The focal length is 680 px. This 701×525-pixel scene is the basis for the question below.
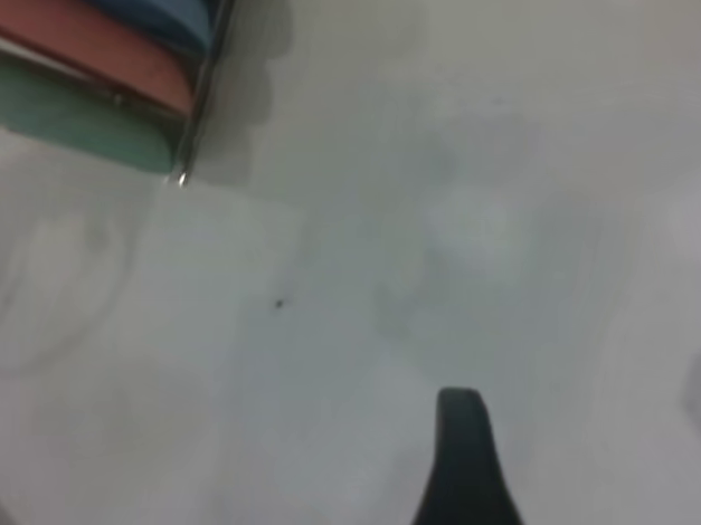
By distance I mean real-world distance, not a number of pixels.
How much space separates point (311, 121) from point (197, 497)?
0.696 ft

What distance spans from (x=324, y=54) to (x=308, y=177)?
64 mm

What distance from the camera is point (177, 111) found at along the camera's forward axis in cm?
37.5

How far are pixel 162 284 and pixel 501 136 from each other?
0.22 m

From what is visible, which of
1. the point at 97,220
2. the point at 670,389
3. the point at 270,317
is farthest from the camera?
the point at 97,220

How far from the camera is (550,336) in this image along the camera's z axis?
26.6cm

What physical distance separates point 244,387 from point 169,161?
0.450ft

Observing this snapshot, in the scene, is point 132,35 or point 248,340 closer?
point 132,35

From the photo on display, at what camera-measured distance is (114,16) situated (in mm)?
308

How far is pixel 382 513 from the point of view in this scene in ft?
0.99

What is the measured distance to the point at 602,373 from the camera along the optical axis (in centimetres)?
25.3

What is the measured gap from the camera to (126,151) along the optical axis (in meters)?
0.35

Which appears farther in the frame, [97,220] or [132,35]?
[97,220]

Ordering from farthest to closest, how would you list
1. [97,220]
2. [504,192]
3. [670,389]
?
[97,220] → [504,192] → [670,389]

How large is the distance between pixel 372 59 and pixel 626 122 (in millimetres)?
128

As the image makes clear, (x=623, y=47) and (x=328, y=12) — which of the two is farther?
(x=328, y=12)

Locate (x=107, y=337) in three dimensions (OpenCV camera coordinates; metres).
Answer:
(-0.155, 0.048, 0.435)

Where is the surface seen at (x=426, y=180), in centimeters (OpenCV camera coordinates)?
(3.4, -3.7, 30.8)

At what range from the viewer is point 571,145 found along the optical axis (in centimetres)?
27.0

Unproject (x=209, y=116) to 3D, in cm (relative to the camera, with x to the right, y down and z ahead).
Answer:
(-8.3, -8.6, 40.1)

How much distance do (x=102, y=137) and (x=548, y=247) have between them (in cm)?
21.8

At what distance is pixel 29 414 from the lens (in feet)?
1.57

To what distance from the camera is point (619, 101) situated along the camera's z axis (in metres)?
0.26
